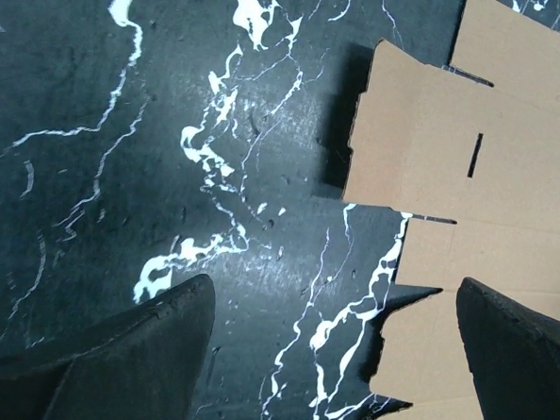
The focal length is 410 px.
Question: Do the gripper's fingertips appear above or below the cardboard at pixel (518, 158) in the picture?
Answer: Below.

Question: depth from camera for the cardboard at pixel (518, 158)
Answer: 11.4 inches.

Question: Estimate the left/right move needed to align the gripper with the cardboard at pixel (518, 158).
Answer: 5.1 inches right.

